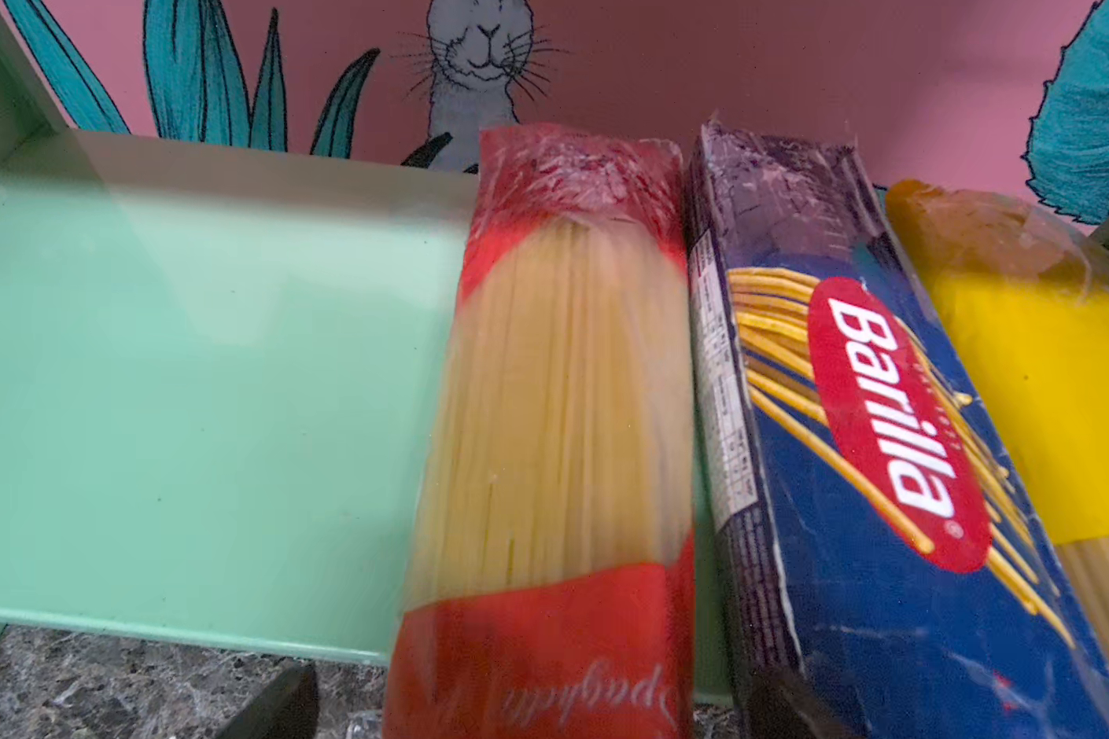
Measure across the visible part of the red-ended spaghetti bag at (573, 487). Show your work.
True size ≈ 6.6 cm
Opposite edges: (422, 486), (692, 488)
Apparent size = sqrt((692 - 422)^2 + (488 - 486)^2) = 270 px
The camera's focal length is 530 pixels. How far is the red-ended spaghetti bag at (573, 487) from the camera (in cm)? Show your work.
Distance = focal length * true size / apparent size = 530 * 6.6 / 270 = 13.0 cm
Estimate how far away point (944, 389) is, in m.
0.142
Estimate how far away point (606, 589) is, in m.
0.102
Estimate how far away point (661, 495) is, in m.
0.122
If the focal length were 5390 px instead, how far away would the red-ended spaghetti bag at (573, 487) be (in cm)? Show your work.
Distance = focal length * true size / apparent size = 5390 * 6.6 / 270 = 131.8 cm
